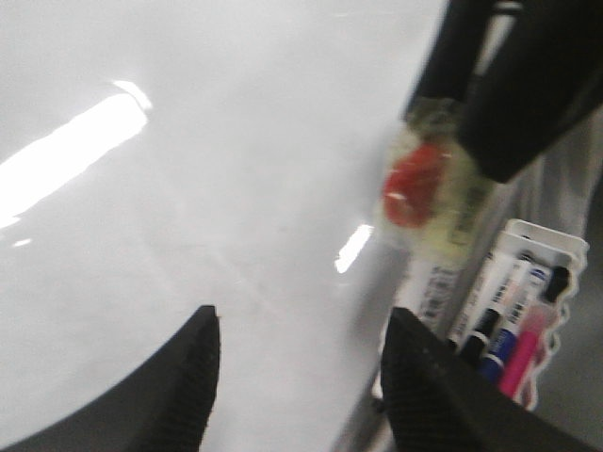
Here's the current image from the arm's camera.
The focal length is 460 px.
- How far to the left or right of where the gripper is pointing is the marker at 501,301, in cm?
= right by 18.6
- Still short of the marker at 501,301 after the jaws advance 12 centimetres straight ahead?
= yep
